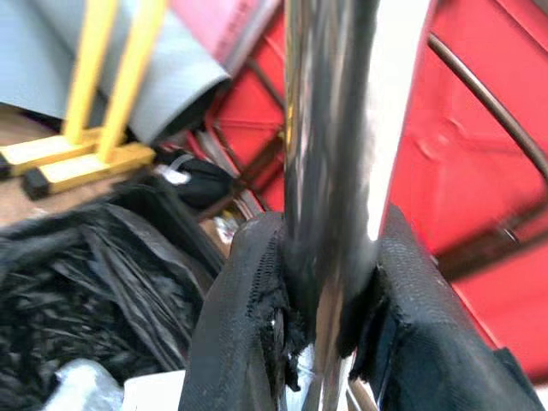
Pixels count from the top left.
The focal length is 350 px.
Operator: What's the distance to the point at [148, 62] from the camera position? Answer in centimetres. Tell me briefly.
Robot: About 77.3 cm.
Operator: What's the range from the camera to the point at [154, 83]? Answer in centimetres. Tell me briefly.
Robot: Depth: 78.3 cm.
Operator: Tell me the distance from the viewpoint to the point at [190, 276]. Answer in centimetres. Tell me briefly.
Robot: Maybe 56.4 cm.
